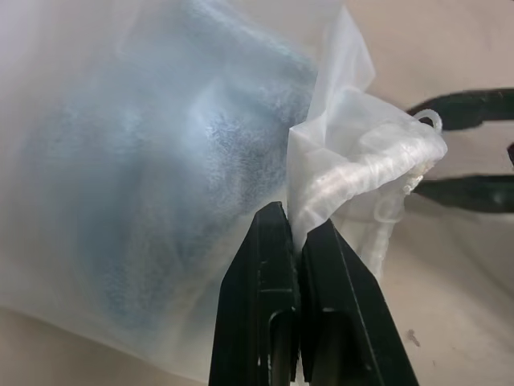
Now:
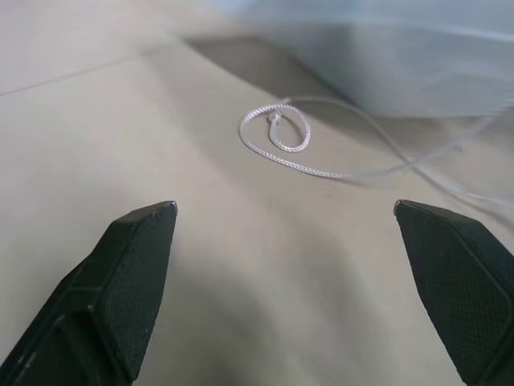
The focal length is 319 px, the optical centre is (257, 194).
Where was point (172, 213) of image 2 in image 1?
on the gripper
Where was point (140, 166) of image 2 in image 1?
out of view
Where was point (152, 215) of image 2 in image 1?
on the gripper
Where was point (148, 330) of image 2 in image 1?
on the gripper
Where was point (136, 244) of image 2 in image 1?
on the gripper
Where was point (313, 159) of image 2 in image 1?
out of view
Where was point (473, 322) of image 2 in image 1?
on the gripper
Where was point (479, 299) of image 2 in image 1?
on the gripper
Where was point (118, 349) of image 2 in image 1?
on the gripper
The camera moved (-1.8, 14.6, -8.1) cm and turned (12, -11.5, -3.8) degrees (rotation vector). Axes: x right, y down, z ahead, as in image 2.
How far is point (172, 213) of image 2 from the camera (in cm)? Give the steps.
Match in image 1: it moves with the camera, so can't triangulate
Depth: about 9.6 cm
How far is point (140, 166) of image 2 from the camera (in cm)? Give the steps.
Match in image 1: out of view, so can't triangulate
Depth: about 15.7 cm
